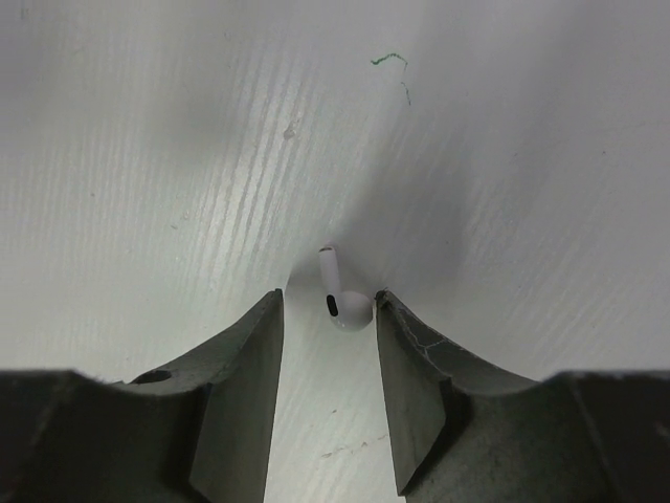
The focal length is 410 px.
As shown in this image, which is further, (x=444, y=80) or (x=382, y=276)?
(x=382, y=276)

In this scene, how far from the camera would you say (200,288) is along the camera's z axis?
0.163m

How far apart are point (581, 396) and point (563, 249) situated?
0.393ft

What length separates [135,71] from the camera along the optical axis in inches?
5.46

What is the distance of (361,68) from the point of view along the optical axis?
0.421ft

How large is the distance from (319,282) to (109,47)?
109mm

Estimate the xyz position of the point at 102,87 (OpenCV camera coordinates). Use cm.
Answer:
(-8.2, -5.8, 14.2)

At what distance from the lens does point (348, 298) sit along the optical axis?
15.2cm

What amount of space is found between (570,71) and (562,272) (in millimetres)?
65

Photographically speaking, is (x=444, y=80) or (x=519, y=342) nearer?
(x=444, y=80)

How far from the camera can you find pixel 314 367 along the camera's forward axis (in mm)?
168

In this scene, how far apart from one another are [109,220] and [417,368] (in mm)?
136

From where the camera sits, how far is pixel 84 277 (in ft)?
0.557

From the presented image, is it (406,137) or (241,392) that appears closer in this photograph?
(241,392)

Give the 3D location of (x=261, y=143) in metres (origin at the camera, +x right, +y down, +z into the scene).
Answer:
(-0.025, -0.038, 0.141)

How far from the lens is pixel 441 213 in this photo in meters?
0.140

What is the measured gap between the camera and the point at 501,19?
4.67 inches

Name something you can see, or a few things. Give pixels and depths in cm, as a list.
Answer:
- white earbud [344,299]: 15.2 cm
